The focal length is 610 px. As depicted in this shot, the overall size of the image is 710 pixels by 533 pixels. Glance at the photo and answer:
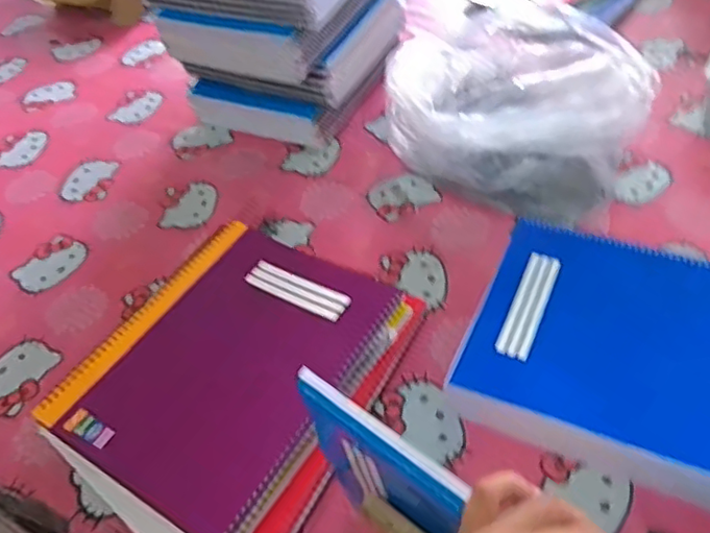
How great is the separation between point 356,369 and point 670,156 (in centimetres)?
46.5

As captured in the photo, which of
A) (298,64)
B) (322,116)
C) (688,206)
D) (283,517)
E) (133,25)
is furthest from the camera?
(133,25)

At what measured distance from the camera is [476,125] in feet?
2.075

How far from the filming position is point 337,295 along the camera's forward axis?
1.917ft

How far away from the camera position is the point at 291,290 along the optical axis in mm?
608

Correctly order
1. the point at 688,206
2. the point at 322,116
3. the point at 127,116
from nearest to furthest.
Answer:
1. the point at 688,206
2. the point at 322,116
3. the point at 127,116

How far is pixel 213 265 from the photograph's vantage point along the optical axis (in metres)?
0.647

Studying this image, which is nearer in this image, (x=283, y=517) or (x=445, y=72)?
(x=283, y=517)

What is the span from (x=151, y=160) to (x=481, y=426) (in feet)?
1.927

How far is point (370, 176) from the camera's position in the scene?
77.5cm

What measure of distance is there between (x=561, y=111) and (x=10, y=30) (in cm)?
107.8

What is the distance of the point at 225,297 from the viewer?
613 mm

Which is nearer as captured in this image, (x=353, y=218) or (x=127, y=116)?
(x=353, y=218)

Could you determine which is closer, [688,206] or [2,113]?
[688,206]

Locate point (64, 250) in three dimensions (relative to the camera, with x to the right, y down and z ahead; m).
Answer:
(-0.342, -0.023, 0.788)

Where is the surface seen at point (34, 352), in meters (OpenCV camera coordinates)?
(-0.329, 0.085, 0.702)

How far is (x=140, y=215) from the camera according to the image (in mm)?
806

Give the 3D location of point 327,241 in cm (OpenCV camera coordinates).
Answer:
(-2.7, -3.2, 72.0)

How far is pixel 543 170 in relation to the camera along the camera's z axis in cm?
66.1

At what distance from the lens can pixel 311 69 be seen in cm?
73.0

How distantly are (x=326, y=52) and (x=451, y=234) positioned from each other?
0.912ft

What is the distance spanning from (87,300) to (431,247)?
1.286ft

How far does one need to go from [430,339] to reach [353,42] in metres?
0.414
